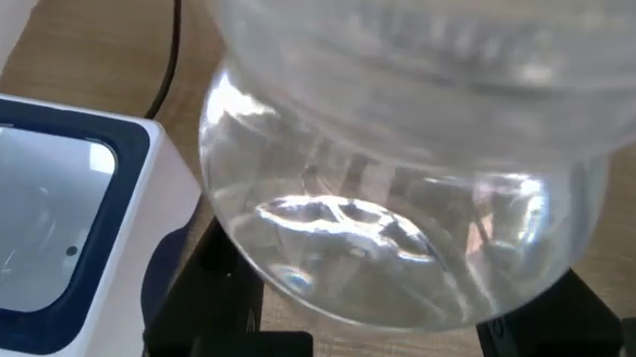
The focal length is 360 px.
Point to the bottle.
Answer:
(401,212)

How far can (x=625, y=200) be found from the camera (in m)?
0.23

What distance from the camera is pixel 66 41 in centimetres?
26.1

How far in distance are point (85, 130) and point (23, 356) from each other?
0.08 meters

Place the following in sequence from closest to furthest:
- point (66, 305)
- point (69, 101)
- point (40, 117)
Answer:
1. point (66, 305)
2. point (40, 117)
3. point (69, 101)

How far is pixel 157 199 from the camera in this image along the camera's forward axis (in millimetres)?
146

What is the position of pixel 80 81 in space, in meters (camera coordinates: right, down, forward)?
(-0.163, -0.067, 0.245)

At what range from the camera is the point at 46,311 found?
0.12m

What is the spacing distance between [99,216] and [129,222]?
1.1 centimetres

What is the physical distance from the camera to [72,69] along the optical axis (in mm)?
250

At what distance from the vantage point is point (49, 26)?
0.877 ft

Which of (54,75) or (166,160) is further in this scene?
(54,75)

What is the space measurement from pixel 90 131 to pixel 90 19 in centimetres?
18.5

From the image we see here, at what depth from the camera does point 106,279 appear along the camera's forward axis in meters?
0.12

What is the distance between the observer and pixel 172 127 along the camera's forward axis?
0.23m

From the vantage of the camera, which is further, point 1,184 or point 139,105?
point 139,105

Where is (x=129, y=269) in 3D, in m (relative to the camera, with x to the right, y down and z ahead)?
(-0.070, 0.034, 0.133)
